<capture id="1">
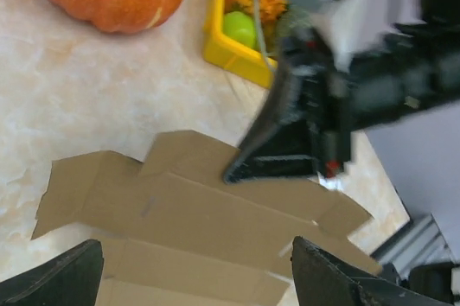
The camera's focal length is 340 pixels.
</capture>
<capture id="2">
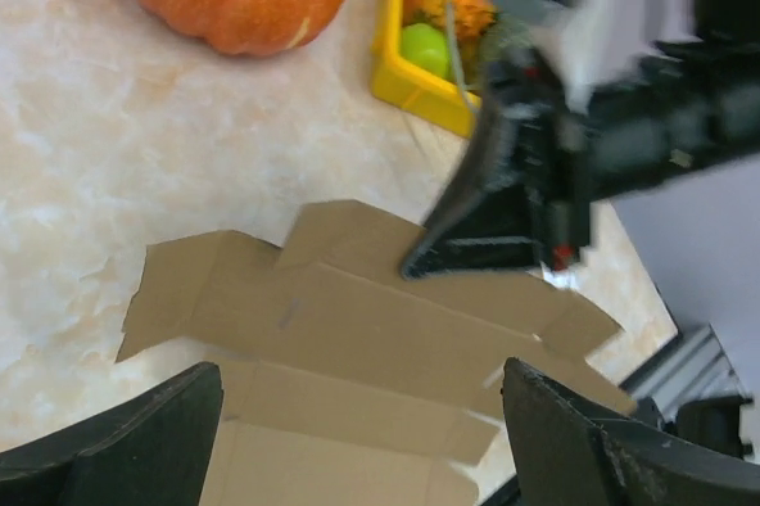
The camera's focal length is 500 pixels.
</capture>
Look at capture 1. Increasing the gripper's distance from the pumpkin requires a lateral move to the right.
